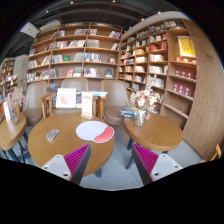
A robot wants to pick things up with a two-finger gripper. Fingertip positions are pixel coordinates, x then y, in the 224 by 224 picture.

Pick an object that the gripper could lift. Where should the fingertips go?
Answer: [[100, 133], [111, 139]]

